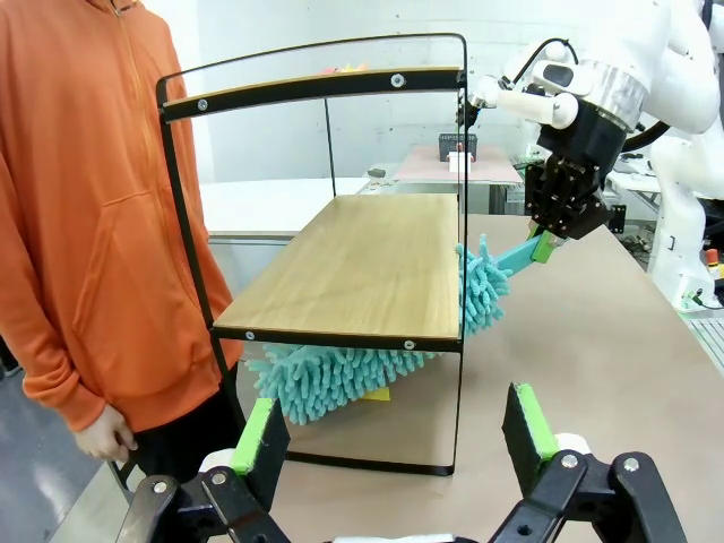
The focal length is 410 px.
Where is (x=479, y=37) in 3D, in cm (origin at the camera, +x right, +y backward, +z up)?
(94.3, -283.6, 194.9)

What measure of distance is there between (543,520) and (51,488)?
6.030ft

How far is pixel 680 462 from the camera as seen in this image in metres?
0.306

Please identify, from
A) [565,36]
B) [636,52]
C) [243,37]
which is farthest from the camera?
[565,36]

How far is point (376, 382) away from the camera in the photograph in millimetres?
418

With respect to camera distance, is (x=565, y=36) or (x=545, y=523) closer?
(x=545, y=523)

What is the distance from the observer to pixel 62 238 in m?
0.356

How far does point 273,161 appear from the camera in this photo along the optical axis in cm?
251.3

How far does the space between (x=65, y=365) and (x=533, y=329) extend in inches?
24.42

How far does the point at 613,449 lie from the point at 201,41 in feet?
6.903

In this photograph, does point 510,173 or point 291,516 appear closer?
point 291,516

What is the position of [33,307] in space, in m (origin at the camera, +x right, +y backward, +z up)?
(-0.355, -0.338, -0.031)

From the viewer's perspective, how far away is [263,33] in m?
2.226

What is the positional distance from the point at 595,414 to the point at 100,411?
0.583 meters

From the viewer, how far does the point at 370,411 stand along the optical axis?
44.6 centimetres

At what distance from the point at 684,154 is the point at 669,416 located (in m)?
0.629

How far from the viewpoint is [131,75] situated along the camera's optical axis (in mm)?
408

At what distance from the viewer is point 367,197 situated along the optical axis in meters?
0.634

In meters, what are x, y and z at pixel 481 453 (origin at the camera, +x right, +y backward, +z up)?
(0.119, -0.375, -0.176)

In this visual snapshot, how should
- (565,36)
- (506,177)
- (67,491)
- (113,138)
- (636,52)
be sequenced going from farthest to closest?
(565,36), (506,177), (67,491), (113,138), (636,52)

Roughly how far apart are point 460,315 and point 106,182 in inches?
15.32

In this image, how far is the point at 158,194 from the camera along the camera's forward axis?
1.499 feet

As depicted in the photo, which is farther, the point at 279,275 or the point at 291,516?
the point at 279,275
